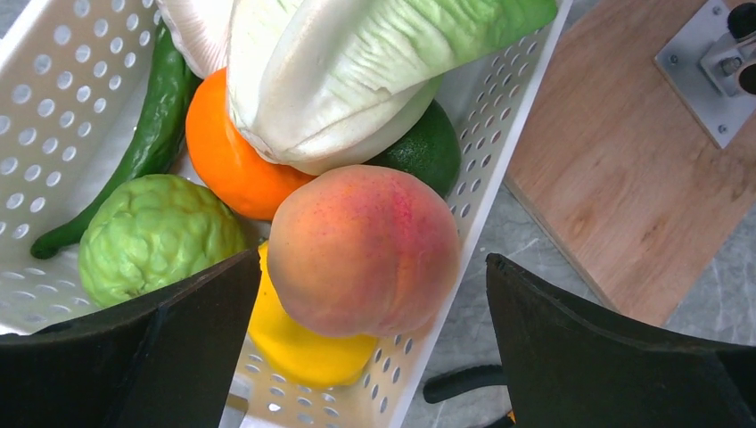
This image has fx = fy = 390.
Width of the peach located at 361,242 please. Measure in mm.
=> 76mm or so.
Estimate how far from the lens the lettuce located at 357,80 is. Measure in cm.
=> It's about 13.7cm away.
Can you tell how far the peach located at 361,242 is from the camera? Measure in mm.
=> The peach located at 361,242 sits about 137mm away.
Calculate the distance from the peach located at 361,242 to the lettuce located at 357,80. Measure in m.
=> That's roughly 0.057m.
